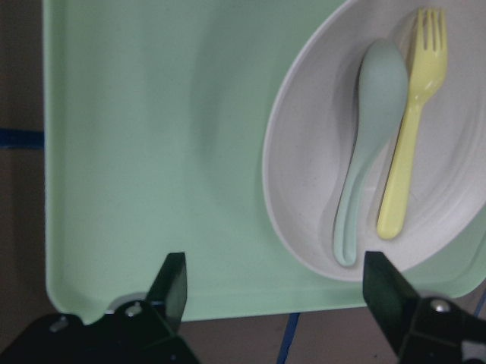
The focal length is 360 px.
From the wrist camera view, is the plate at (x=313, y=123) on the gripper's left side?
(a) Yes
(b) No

b

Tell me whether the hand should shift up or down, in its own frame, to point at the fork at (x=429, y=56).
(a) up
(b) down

a

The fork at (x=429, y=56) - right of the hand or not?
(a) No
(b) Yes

b

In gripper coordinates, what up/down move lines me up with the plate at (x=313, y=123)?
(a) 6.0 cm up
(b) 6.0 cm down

a

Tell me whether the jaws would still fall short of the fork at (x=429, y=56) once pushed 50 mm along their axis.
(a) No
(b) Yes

b

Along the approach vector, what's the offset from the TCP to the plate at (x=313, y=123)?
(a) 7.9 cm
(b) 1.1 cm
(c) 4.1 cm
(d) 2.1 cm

a

